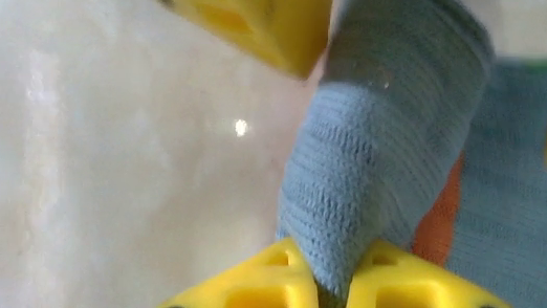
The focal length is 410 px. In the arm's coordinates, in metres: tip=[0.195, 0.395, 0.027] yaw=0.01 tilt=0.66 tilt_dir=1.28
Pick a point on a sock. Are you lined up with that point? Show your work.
Sock: pixel (384, 131)
Going straight down, the gripper lands at: (302, 248)
Error right in the picture ≈ 0.010 m
Error up in the picture ≈ 0.029 m
Picture right, in the arm's axes = (cos(yaw), sin(yaw)) = (cos(0.01), sin(0.01)) = (1.000, 0.010)
Picture up, in the arm's axes = (-sin(yaw), cos(yaw)) = (-0.010, 1.000)
Move = error right × picture right + error up × picture up = 0.010 × (1.000, 0.010) + 0.029 × (-0.010, 1.000) = (0.010, 0.029) m
Goal = tip + move = (0.195, 0.395) + (0.010, 0.029) = (0.205, 0.424) m
Length of the move = √(0.010² + 0.029²) = 0.031 m
Lined up (within 0.02 m)? 0.031 ≥ 0.02, so no
